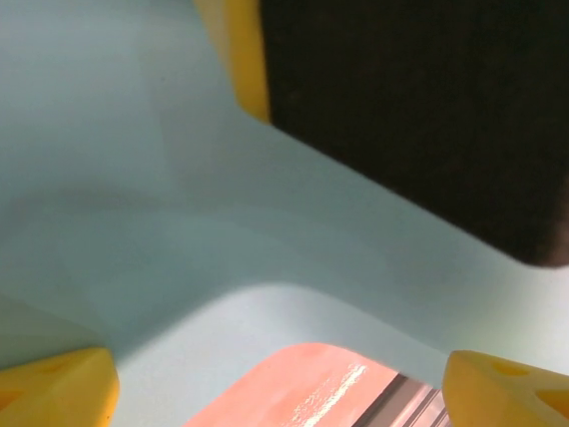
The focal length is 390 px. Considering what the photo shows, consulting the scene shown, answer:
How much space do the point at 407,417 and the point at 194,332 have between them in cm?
16.1

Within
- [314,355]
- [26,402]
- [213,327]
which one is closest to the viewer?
[26,402]

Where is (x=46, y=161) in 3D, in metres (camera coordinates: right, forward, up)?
(-0.047, 0.075, 0.010)

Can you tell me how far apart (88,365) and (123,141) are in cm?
4.8

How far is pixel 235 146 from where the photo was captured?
0.337 ft

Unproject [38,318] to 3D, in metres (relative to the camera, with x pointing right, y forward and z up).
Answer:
(-0.052, 0.080, -0.022)

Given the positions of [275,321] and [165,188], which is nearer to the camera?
[165,188]

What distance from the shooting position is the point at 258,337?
0.12 meters

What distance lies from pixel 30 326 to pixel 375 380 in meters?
0.15

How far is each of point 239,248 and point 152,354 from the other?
36 mm

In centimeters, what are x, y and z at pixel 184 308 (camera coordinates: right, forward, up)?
(-2.7, 10.3, -2.5)

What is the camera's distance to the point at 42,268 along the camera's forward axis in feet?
0.26

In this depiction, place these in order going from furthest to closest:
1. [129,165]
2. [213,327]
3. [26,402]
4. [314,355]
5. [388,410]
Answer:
[388,410] → [314,355] → [213,327] → [129,165] → [26,402]

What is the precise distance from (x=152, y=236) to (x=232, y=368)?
0.168 feet

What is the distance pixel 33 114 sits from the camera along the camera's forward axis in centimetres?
7.3

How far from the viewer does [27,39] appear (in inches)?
2.74

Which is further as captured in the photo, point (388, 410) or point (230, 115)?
point (388, 410)

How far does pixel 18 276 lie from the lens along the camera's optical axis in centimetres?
7.6

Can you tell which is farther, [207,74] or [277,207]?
[277,207]

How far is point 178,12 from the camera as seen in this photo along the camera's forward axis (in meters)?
0.09

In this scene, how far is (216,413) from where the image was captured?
119mm

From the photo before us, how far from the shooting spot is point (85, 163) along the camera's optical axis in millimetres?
80
